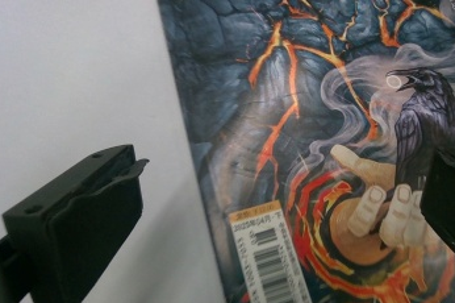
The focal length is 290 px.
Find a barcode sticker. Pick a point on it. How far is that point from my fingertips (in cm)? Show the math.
Where the fingertips would meet: at (275, 145), depth ≈ 10.8 cm
Barcode sticker: at (270, 261), depth ≈ 10.3 cm
Ahead = object depth - fingertip depth = 10.3 - 10.8 = -0.5 cm
Right of the fingertips ≈ -0.2 cm
Down from the fingertips ≈ 4.2 cm
Straight-line distance = √(ahead² + right² + down²) = √((-0.5)² + (-0.2)² + 4.2²) = 4.2 cm
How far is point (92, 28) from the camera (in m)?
0.147
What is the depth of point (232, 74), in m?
0.129
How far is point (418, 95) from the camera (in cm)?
12.8
